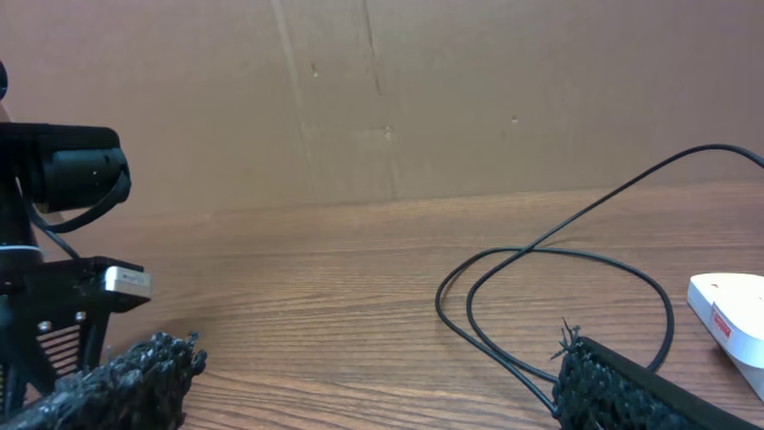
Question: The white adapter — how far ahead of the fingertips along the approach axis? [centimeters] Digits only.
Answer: 17.2

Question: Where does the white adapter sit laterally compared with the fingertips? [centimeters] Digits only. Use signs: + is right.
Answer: 26.4

